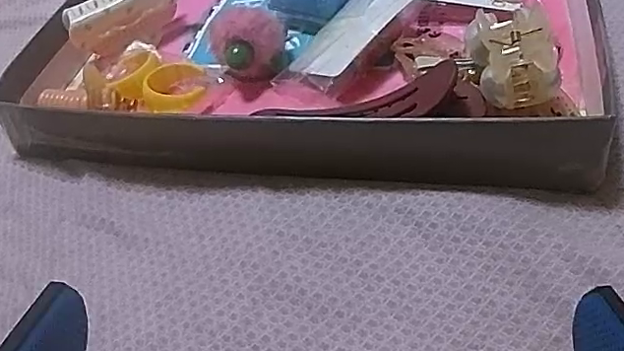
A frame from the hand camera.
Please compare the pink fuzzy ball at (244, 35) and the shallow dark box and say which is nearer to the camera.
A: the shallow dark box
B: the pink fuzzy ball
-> A
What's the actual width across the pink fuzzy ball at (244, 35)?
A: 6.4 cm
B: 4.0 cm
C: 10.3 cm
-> B
